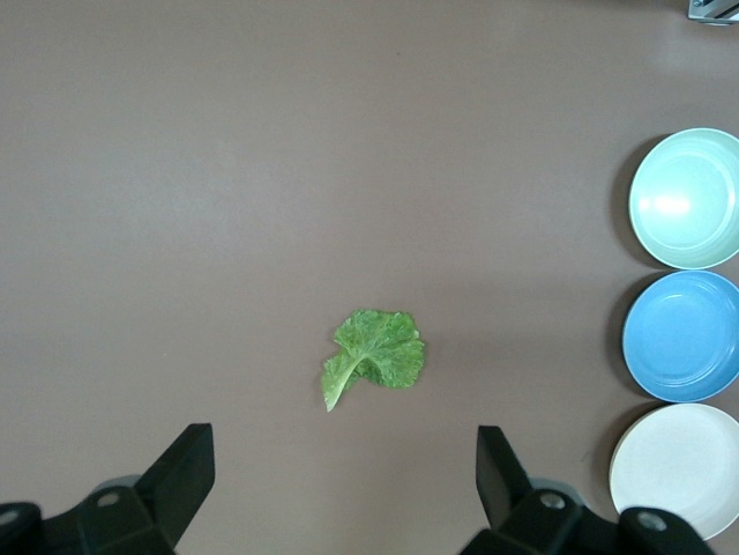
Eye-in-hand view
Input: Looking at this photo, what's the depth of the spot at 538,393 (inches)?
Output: 26.6 inches
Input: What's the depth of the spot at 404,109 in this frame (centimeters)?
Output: 62.2 centimeters
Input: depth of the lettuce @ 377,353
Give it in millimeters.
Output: 639 millimeters
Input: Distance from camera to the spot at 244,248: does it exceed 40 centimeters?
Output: Yes
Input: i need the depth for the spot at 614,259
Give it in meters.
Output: 0.659 meters
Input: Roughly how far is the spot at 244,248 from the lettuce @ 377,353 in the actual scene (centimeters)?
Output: 24.0 centimeters
